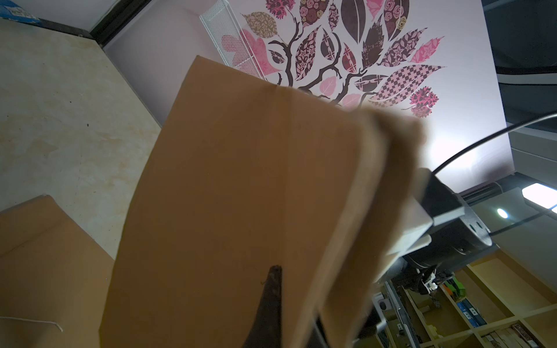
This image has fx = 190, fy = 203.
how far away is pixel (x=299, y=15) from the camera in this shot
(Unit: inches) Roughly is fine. Pixel (x=299, y=15) sits about 21 in away.
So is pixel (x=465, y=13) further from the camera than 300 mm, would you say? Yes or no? yes
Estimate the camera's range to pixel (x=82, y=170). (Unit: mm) 361 mm from the camera.
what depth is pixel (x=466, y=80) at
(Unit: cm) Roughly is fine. Around 57 cm.
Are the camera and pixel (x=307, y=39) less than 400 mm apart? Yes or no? no
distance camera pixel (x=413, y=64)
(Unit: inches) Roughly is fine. The camera is 22 in from pixel (x=413, y=64).
